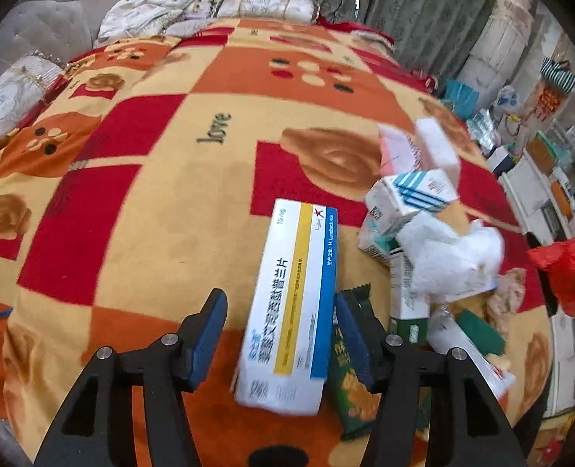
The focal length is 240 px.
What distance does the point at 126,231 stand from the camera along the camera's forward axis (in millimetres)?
142

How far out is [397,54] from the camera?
1499mm

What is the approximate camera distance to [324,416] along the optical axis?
107mm

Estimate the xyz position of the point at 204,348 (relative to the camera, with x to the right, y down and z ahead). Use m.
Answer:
(-0.031, 0.044, 0.078)

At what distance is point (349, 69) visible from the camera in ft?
1.291

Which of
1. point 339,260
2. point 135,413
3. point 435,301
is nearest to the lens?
point 135,413

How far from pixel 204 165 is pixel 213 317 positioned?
13.6 cm

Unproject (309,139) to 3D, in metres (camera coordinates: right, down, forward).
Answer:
(0.023, -0.096, 0.227)

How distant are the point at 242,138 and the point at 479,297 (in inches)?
11.12

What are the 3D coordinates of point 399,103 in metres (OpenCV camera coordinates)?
(0.211, -0.245, 0.355)

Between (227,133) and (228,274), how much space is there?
144 mm

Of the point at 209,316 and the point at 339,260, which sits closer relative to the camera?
the point at 209,316

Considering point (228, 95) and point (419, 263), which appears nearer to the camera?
point (419, 263)

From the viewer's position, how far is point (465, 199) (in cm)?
24.3

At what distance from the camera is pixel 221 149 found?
0.197m

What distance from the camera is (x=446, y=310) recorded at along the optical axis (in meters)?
0.134

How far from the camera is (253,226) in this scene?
164mm

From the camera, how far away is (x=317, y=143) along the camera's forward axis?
22.7 cm

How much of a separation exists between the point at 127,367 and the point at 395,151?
0.814 ft

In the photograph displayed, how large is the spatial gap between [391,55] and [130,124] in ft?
7.463

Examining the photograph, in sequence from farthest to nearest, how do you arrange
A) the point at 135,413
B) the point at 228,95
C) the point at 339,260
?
1. the point at 228,95
2. the point at 339,260
3. the point at 135,413

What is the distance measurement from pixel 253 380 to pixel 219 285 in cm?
6.3

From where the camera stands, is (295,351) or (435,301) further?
(435,301)
